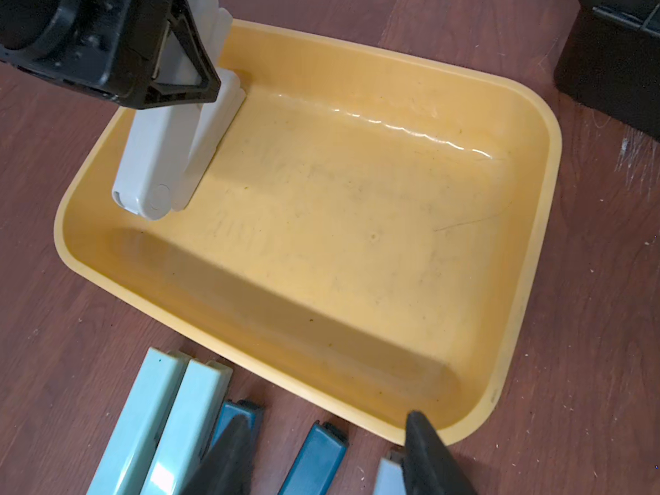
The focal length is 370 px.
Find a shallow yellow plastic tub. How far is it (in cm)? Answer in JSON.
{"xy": [343, 263], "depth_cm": 32.0}
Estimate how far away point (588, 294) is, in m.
0.29
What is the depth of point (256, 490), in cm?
27.2
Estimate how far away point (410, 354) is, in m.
0.29
